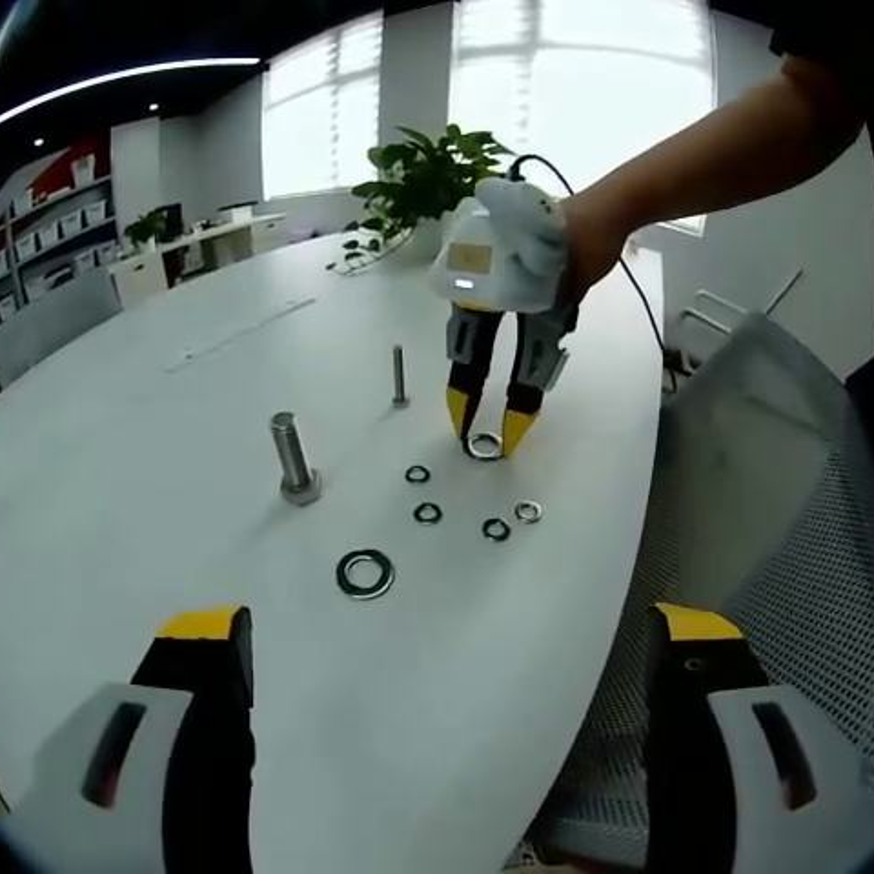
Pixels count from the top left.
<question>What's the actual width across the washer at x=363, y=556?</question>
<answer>approximately 3.6 cm</answer>
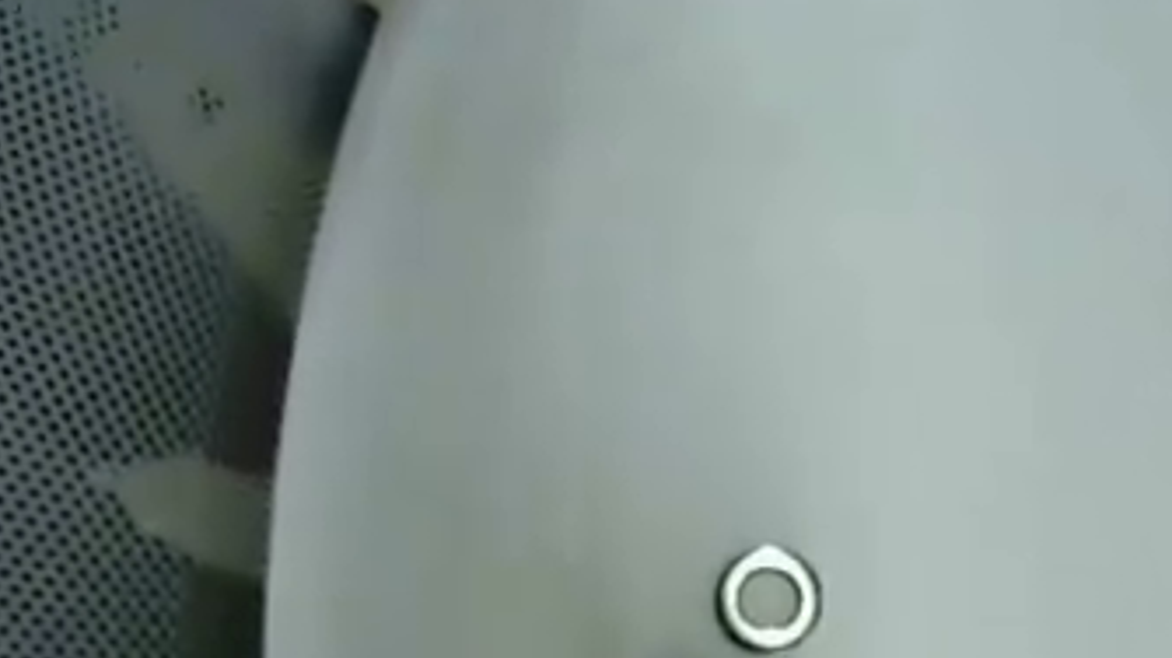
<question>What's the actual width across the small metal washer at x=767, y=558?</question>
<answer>approximately 1.8 cm</answer>
